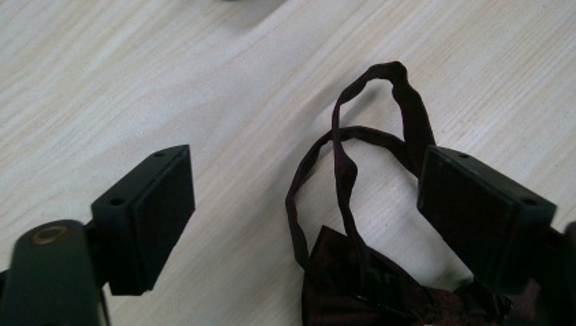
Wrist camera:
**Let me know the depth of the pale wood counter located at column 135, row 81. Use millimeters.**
around 143 mm

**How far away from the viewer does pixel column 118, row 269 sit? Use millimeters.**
around 69 mm

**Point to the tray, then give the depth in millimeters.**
No tray in view, so I can't say.

